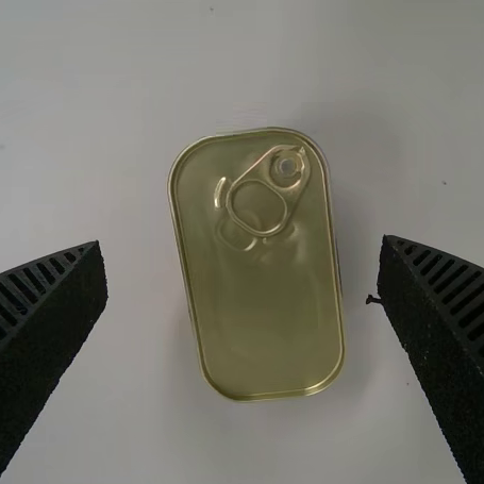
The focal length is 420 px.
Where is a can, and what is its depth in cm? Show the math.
Location: (249, 190)
Edges: (242, 132), (272, 398)
Size in the image = √((272 − 242)² + (398 − 132)²) = 268 px
Real size ≈ 10.1 cm
Depth = focal length × real size ÷ size in the image = 420 × 10.1 ÷ 268 = 15.8 cm
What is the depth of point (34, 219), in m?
0.199
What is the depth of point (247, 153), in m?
0.145
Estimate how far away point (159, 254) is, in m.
0.203
